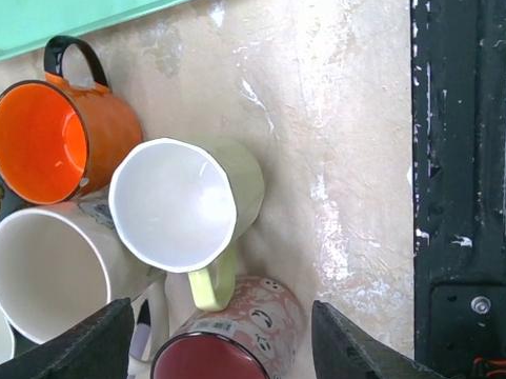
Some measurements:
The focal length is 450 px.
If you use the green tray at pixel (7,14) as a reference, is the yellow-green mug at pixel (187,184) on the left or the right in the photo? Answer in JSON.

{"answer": "right"}

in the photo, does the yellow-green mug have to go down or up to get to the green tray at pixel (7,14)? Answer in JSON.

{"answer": "up"}

